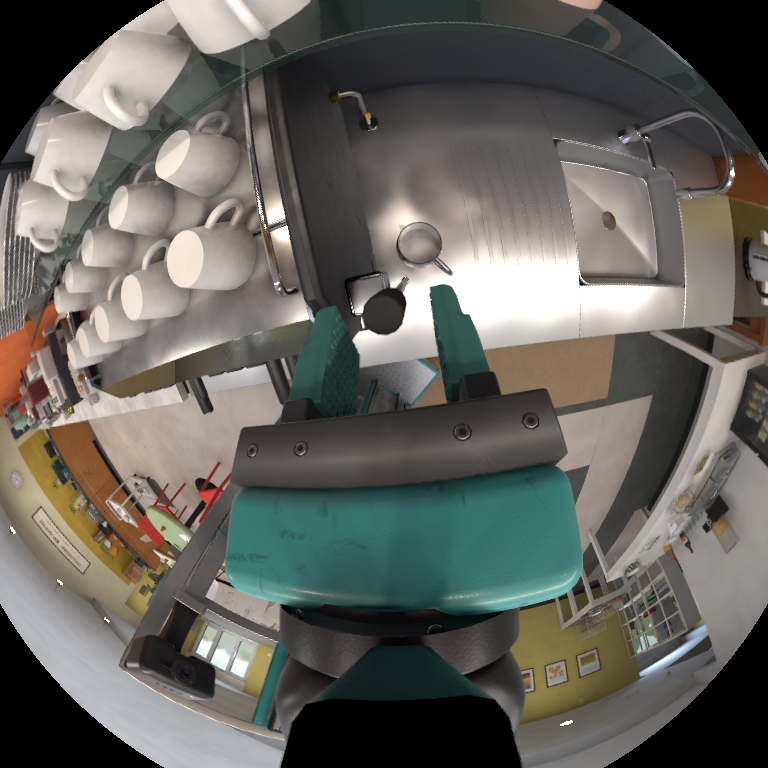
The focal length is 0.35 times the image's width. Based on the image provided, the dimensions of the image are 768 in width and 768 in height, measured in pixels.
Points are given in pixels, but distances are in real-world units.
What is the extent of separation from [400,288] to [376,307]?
0.099 meters

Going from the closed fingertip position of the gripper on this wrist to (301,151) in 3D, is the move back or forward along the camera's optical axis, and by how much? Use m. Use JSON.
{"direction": "forward", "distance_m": 0.023}

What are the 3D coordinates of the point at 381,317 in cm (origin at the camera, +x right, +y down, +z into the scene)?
(-0.1, -2.8, 10.8)

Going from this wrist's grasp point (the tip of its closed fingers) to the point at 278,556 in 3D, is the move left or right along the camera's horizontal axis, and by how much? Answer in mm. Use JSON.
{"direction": "left", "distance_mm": 29}

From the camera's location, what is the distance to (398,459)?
0.062m

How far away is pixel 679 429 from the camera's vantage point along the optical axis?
149.4 centimetres

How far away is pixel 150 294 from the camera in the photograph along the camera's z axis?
0.158m

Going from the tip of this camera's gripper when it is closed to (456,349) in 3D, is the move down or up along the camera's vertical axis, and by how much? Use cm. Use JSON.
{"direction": "down", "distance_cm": 1.8}

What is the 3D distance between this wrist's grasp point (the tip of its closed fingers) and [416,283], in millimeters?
406

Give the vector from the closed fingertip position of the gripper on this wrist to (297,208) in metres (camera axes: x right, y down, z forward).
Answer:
(-0.065, -0.096, 0.026)

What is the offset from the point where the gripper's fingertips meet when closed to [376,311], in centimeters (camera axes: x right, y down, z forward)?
(-0.6, -0.1, -2.1)

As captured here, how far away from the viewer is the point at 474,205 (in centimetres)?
41.1

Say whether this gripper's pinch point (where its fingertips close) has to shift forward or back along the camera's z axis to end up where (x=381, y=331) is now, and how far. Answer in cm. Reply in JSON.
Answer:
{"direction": "back", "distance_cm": 1.7}

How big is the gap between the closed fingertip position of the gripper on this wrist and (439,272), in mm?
411

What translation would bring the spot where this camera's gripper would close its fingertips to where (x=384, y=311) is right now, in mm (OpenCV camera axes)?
(-3, -1, -21)

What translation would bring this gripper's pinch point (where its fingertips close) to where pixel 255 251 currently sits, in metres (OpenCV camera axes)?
(-0.108, -0.079, 0.053)

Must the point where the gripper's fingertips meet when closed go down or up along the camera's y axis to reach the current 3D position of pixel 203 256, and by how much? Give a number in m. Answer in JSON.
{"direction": "up", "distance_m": 0.056}

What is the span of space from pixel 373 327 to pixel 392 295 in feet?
0.052

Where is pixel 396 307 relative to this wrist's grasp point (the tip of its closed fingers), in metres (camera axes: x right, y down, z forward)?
(0.002, -0.002, -0.023)
